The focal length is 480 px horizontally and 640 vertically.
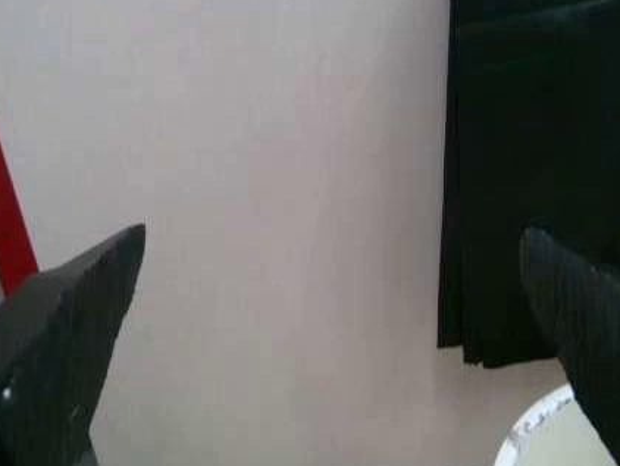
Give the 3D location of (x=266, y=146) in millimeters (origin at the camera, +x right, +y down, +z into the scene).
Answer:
(-43, -66, 485)

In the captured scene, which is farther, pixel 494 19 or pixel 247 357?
pixel 247 357

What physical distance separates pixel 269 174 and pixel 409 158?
142mm

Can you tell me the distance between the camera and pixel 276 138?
482 millimetres

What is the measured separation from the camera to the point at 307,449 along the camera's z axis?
0.593 meters

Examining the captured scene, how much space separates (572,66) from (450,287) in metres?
0.170

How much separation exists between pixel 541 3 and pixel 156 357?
47.6cm

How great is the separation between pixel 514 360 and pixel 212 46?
0.374 m

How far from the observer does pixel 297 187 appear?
1.630ft

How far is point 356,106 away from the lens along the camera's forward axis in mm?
471

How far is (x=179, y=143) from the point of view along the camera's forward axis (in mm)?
486

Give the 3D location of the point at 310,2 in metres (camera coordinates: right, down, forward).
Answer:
(0.001, -0.160, 0.445)

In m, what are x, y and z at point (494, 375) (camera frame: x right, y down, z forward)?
(0.213, 0.123, 0.554)

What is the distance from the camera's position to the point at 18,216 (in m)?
0.651

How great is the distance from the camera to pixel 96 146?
0.489 meters

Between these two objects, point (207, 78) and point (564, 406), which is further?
point (207, 78)

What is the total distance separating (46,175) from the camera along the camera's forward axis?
1.642ft

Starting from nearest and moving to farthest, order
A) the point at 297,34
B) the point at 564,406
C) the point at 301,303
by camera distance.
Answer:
the point at 564,406, the point at 297,34, the point at 301,303

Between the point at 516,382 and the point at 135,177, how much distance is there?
1.509 feet

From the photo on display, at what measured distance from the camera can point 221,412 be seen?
0.581m

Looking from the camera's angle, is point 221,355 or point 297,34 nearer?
point 297,34

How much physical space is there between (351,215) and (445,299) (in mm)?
115

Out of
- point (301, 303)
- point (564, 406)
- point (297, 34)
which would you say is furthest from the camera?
point (301, 303)
